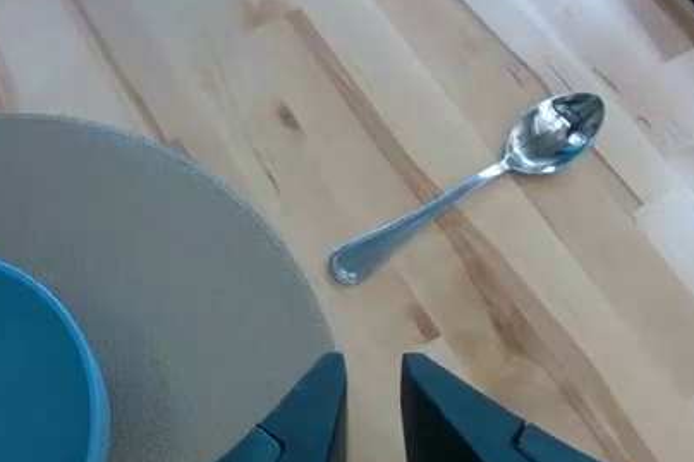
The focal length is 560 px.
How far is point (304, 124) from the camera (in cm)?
33.0
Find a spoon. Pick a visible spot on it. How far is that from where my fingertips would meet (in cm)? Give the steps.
Where the fingertips would meet: at (387, 385), depth ≈ 10.9 cm
Spoon: at (550, 138), depth ≈ 31.1 cm
Forward = object depth - fingertip depth = 31.1 - 10.9 = 20.2 cm
Right of the fingertips ≈ 11.1 cm
Down from the fingertips ≈ -10.3 cm
Straight-line distance = √(forward² + right² + down²) = √(20.2² + 11.1² + (-10.3)²) = 25.2 cm
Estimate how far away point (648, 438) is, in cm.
28.0
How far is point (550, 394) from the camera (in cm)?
28.5
